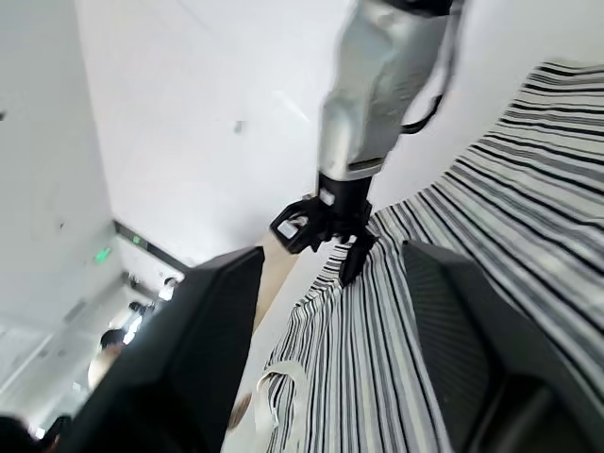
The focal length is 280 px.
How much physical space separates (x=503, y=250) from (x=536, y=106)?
204 millimetres

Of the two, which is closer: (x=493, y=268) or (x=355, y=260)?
(x=493, y=268)

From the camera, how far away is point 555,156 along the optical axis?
23.4 cm

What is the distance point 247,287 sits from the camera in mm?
85

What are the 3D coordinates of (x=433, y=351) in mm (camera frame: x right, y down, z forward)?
(33, 30, 79)

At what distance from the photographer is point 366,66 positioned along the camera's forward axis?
202 millimetres

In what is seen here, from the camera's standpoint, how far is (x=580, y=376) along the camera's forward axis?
12.6cm

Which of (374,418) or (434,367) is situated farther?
(374,418)

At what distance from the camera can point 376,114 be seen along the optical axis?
215 millimetres

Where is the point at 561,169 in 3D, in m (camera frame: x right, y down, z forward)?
(0.190, -0.056, 0.219)

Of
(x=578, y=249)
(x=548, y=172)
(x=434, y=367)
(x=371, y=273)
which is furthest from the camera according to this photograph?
(x=371, y=273)

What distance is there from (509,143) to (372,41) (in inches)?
7.61

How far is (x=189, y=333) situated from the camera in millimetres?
60

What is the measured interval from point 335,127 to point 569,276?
181mm

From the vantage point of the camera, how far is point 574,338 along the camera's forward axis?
13.8 cm

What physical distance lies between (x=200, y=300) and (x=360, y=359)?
0.217 metres

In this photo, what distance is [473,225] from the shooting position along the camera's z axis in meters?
0.255

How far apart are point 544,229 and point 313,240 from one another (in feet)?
0.608

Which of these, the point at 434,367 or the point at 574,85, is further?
the point at 574,85

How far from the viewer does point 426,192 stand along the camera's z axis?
367 mm

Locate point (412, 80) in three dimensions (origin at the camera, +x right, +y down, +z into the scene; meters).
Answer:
(0.071, -0.116, 0.206)

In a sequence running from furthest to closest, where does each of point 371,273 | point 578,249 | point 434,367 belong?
point 371,273
point 578,249
point 434,367

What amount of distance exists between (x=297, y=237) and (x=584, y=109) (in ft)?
0.905
